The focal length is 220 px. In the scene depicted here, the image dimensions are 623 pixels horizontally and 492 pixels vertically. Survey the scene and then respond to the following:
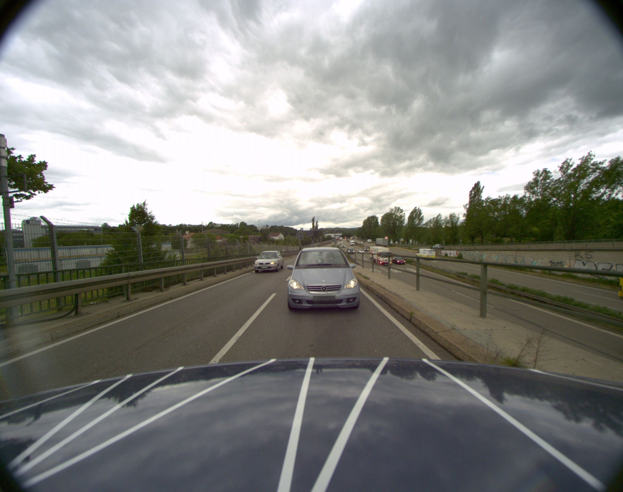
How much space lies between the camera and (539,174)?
45061 millimetres

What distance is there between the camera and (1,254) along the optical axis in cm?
407

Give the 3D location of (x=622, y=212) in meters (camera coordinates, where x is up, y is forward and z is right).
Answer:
(5.37, 32.81, 46.43)

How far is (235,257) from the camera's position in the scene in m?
16.0

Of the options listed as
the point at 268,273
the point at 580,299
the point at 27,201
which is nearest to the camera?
the point at 27,201

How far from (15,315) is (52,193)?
13.5 ft

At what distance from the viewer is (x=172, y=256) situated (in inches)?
457

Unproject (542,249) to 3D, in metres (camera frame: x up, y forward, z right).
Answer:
(-0.17, 33.18, 34.86)

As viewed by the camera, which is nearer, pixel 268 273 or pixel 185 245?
pixel 185 245

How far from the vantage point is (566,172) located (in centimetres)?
4367

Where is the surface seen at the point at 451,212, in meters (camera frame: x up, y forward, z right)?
(12.80, 79.11, 50.11)

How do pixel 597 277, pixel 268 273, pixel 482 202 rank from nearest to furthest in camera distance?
pixel 268 273 < pixel 597 277 < pixel 482 202

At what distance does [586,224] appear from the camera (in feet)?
135

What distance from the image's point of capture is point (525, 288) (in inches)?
821

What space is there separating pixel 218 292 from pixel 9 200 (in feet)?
18.8

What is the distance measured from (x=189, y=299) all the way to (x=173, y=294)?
2.55ft

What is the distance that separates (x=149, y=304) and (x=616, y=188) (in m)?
71.7

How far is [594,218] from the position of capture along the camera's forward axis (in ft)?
124

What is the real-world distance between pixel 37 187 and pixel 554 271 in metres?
49.8

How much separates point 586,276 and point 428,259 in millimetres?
26641

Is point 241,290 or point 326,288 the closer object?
point 326,288

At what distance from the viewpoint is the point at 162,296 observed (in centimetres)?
747
